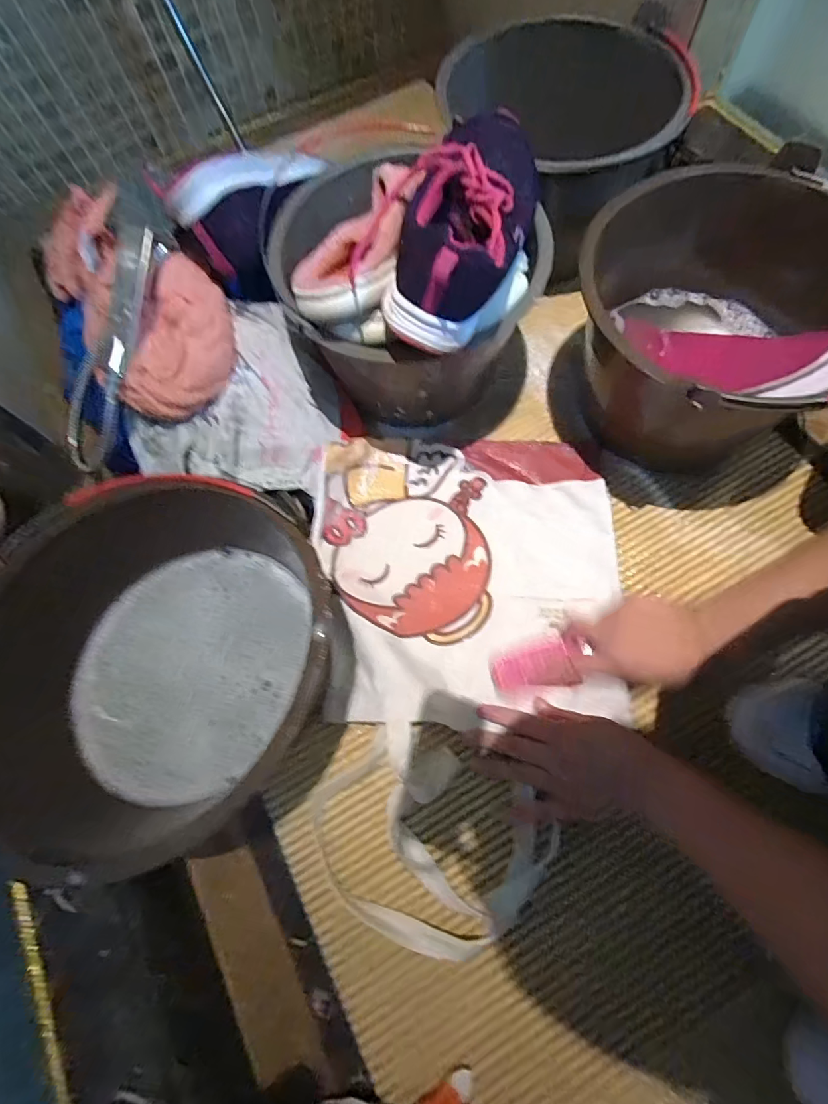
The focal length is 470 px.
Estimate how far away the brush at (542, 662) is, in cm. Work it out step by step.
Edge pixels: (490, 666), (583, 655)
Real size across the view ≈ 9.3 cm
Apparent size = √((583 - 490)² + (666 - 655)²) = 94 px
Distance from the camera = focal length · real size / apparent size = 470 · 9.3 / 94 = 46.5 cm
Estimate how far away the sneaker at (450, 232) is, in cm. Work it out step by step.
Edge pixels: (499, 110), (441, 355)
Real size across the view ≈ 21.6 cm
Apparent size = √((499 - 441)² + (355 - 110)²) = 252 px
Distance from the camera = focal length · real size / apparent size = 470 · 21.6 / 252 = 40.3 cm
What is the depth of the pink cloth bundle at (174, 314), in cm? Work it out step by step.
Edge pixels: (69, 192), (213, 402)
Real size across the view ≈ 28.4 cm
Apparent size = √((213 - 69)² + (402 - 192)²) = 255 px
Distance from the camera = focal length · real size / apparent size = 470 · 28.4 / 255 = 52.3 cm
